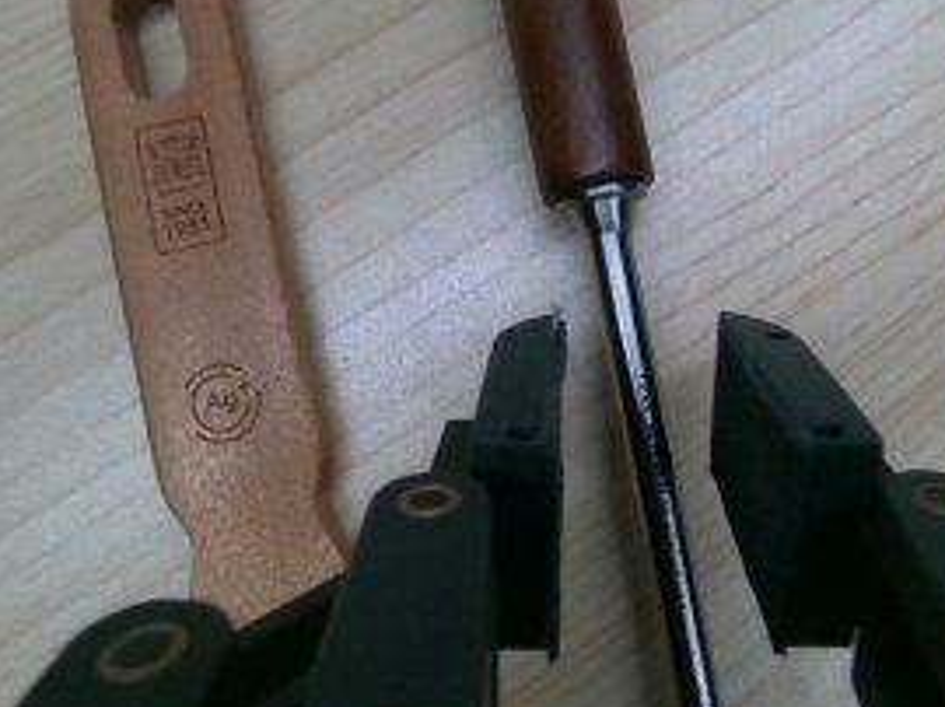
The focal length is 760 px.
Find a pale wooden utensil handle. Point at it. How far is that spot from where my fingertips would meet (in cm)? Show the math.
Where the fingertips would meet: pixel (625, 386), depth ≈ 11.4 cm
Pale wooden utensil handle: pixel (187, 187), depth ≈ 11.5 cm
Forward = object depth - fingertip depth = 11.5 - 11.4 = 0.1 cm
Right of the fingertips ≈ -6.6 cm
Down from the fingertips ≈ -3.0 cm
Distance = √(forward² + right² + down²) = √(0.1² + (-6.6)² + (-3.0)²) = 7.3 cm
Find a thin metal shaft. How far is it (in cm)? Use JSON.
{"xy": [603, 204], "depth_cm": 10.0}
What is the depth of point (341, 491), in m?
0.120
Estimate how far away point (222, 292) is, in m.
0.114
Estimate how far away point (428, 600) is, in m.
0.058
